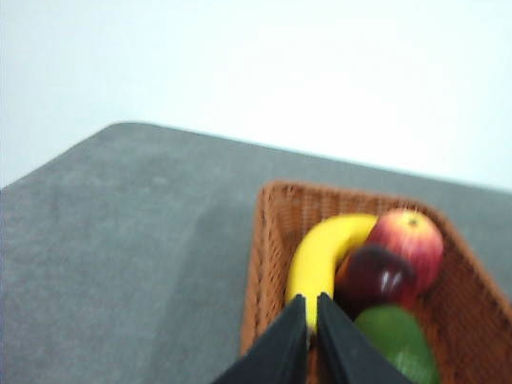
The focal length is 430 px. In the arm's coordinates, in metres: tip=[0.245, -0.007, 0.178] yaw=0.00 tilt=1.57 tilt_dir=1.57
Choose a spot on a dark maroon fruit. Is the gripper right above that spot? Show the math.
Dark maroon fruit: pixel (373, 276)
Going straight down, the gripper lands: below the picture
Offset right in the picture ≈ 0.062 m
Offset up in the picture ≈ 0.177 m
Picture right, in the arm's axes = (cos(yaw), sin(yaw)) = (cos(0.00), sin(0.00)) = (1.000, 0.000)
Picture up, in the arm's axes = (-sin(yaw), cos(yaw)) = (0.000, 1.000)
Move = offset right × picture right + offset up × picture up = 0.062 × (1.000, 0.000) + 0.177 × (0.000, 1.000) = (0.062, 0.177) m
Goal = tip + move = (0.245, -0.007) + (0.062, 0.177) = (0.307, 0.170) m
Length of the move = √(0.062² + 0.177²) = 0.188 m
Lined up (within 0.02 m)? 0.188 ≥ 0.02, so no
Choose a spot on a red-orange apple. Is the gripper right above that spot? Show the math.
Red-orange apple: pixel (410, 243)
Going straight down, the gripper lands: below the picture
Offset right in the picture ≈ 0.097 m
Offset up in the picture ≈ 0.223 m
Picture right, in the arm's axes = (cos(yaw), sin(yaw)) = (cos(0.00), sin(0.00)) = (1.000, 0.000)
Picture up, in the arm's axes = (-sin(yaw), cos(yaw)) = (0.000, 1.000)
Move = offset right × picture right + offset up × picture up = 0.097 × (1.000, 0.000) + 0.223 × (0.000, 1.000) = (0.097, 0.223) m
Goal = tip + move = (0.245, -0.007) + (0.097, 0.223) = (0.342, 0.216) m
Length of the move = √(0.097² + 0.223²) = 0.243 m
Lined up (within 0.02 m)? 0.243 ≥ 0.02, so no
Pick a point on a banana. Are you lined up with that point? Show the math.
Banana: pixel (319, 253)
Going straight down, the gripper lands: below the picture
Offset right in the picture ≈ 0.024 m
Offset up in the picture ≈ 0.215 m
Picture right, in the arm's axes = (cos(yaw), sin(yaw)) = (cos(0.00), sin(0.00)) = (1.000, 0.000)
Picture up, in the arm's axes = (-sin(yaw), cos(yaw)) = (0.000, 1.000)
Move = offset right × picture right + offset up × picture up = 0.024 × (1.000, 0.000) + 0.215 × (0.000, 1.000) = (0.024, 0.215) m
Goal = tip + move = (0.245, -0.007) + (0.024, 0.215) = (0.269, 0.208) m
Length of the move = √(0.024² + 0.215²) = 0.216 m
Lined up (within 0.02 m)? 0.216 ≥ 0.02, so no
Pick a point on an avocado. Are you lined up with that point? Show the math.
Avocado: pixel (402, 343)
Going straight down, the gripper lands: below the picture
Offset right in the picture ≈ 0.070 m
Offset up in the picture ≈ 0.105 m
Picture right, in the arm's axes = (cos(yaw), sin(yaw)) = (cos(0.00), sin(0.00)) = (1.000, 0.000)
Picture up, in the arm's axes = (-sin(yaw), cos(yaw)) = (0.000, 1.000)
Move = offset right × picture right + offset up × picture up = 0.070 × (1.000, 0.000) + 0.105 × (0.000, 1.000) = (0.070, 0.105) m
Goal = tip + move = (0.245, -0.007) + (0.070, 0.105) = (0.315, 0.098) m
Length of the move = √(0.070² + 0.105²) = 0.126 m
Lined up (within 0.02 m)? 0.126 ≥ 0.02, so no
